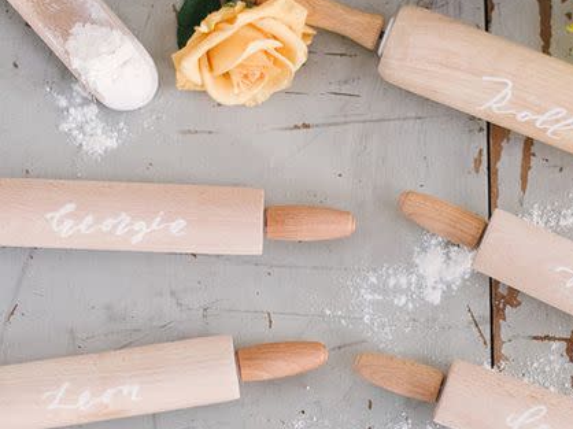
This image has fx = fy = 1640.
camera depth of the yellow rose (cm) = 103.9
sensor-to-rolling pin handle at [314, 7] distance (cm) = 109.3
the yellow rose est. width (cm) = 9.1
